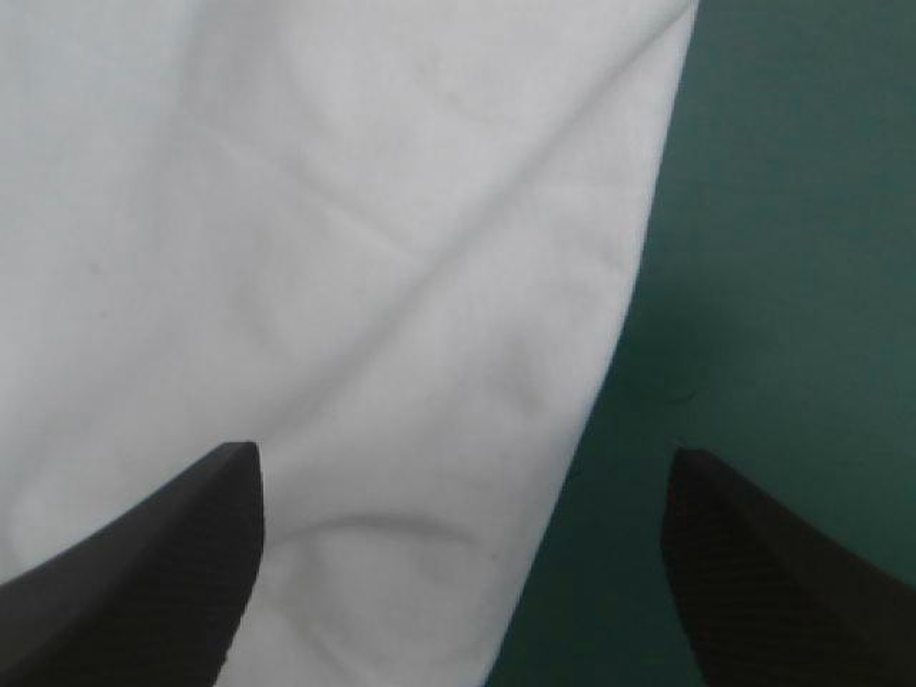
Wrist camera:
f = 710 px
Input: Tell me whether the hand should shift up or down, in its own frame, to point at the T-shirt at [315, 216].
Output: You'd move up.
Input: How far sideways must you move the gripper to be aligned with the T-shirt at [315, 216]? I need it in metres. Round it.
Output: Approximately 0.03 metres to the left.
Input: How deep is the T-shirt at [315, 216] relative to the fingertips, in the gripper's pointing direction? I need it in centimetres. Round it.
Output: That'd be 6 centimetres.
